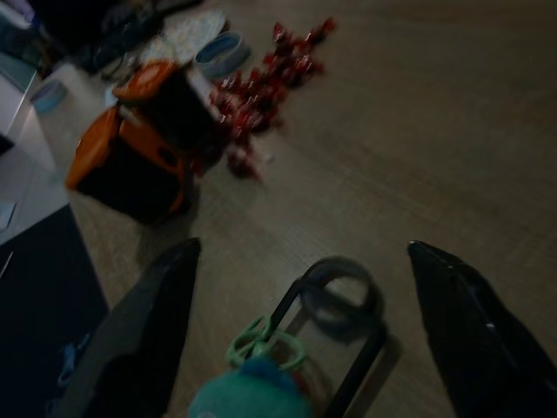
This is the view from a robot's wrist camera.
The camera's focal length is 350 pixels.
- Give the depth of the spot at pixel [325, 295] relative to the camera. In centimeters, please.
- 22.8 centimeters
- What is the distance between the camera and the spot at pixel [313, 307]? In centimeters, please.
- 23.2 centimeters
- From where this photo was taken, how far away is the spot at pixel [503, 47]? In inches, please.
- 11.8 inches
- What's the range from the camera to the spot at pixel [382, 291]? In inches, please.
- 8.6 inches
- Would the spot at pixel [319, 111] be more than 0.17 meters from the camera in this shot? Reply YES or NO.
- YES
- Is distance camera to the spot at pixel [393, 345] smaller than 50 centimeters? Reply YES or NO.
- YES
